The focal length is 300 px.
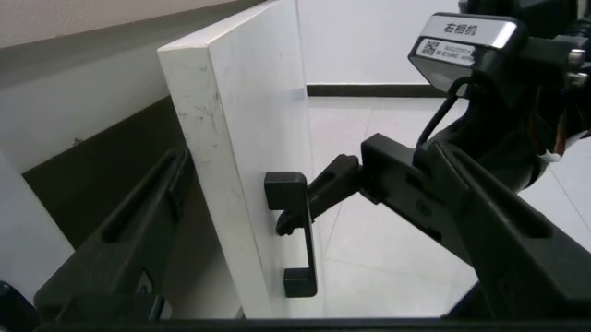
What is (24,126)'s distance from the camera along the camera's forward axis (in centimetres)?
18.6

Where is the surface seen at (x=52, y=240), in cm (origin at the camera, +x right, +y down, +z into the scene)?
(-16.6, 4.9, 20.7)

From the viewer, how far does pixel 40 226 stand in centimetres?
20.0

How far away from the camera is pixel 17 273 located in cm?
18.8

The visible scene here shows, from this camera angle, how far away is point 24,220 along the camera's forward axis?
0.19 metres

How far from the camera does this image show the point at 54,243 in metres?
0.21

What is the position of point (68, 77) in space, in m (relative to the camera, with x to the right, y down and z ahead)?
(-0.152, -0.062, 0.203)

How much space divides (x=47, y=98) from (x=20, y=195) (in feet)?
0.21

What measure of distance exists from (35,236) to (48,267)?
2.4cm

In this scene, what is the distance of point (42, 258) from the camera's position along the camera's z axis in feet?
0.66

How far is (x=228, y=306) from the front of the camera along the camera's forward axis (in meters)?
0.45

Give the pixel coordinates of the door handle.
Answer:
[300,282]

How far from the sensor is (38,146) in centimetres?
19.6
